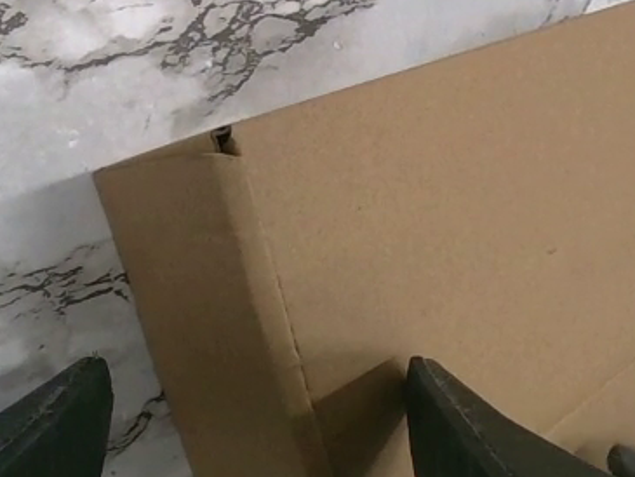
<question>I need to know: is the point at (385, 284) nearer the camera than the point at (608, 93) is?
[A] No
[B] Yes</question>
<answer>B</answer>
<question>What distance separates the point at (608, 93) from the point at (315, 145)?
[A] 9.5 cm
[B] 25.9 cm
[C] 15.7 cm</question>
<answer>A</answer>
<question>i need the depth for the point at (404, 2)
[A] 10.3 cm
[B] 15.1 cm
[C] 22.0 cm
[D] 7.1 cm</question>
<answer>C</answer>
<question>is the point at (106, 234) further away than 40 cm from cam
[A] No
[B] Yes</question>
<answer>A</answer>
